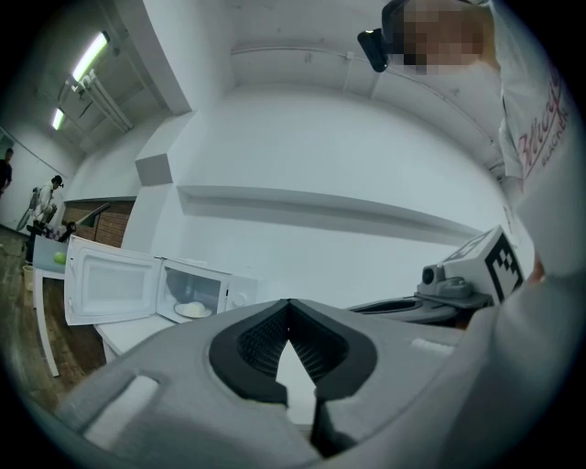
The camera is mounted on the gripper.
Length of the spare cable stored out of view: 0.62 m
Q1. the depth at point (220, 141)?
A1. 0.883 m

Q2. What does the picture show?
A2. A fisheye view over a gripper's jaws shows an open microwave in a white-walled room, with a person close by on the right and others in the background.

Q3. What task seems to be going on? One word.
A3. Microwaving

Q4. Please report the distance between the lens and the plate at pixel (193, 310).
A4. 0.436 m

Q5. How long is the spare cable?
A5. The spare cable is 0.62 m long.

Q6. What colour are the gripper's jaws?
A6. Black

